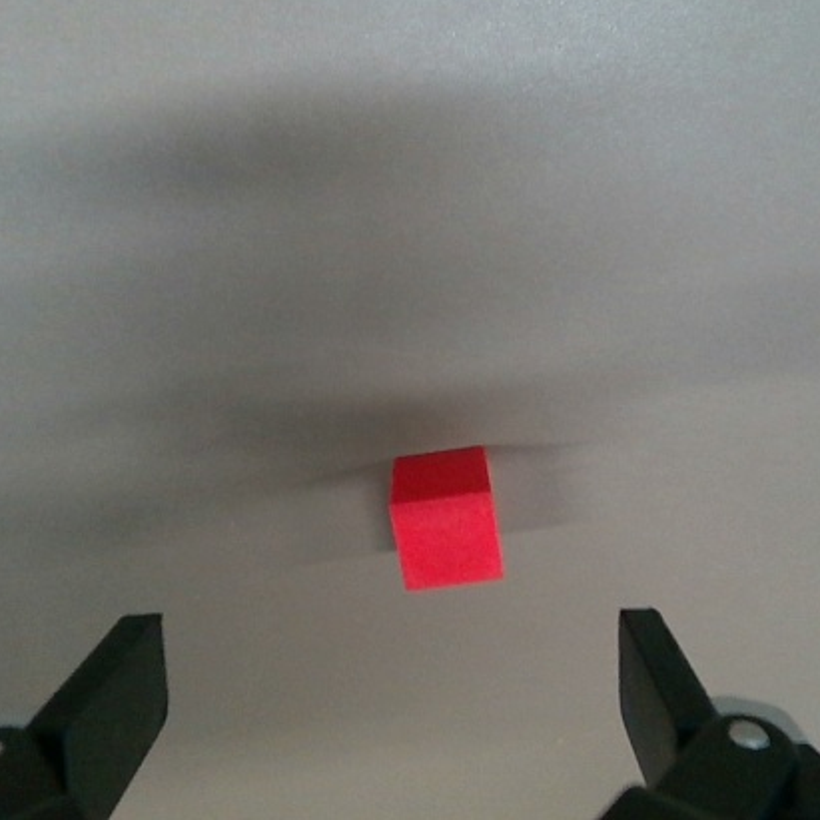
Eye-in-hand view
### Check whether the red cube measures more than 0.9 inches from side to side. Answer yes or no.
Yes

